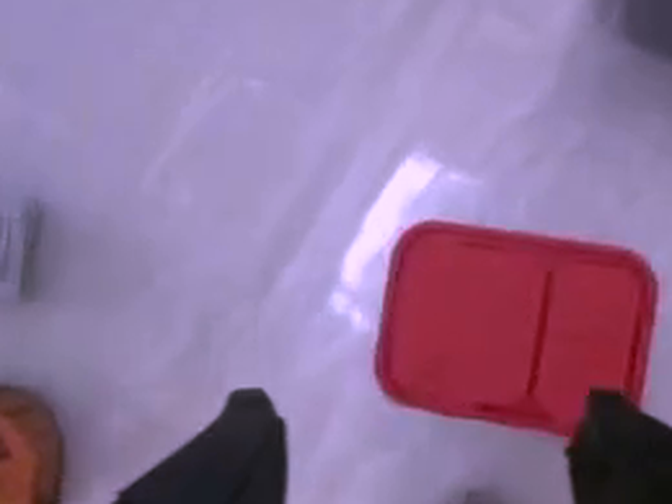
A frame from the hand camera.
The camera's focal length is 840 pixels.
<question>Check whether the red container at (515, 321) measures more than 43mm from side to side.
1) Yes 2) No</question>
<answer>1)</answer>
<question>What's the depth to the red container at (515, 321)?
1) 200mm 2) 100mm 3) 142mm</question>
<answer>1)</answer>
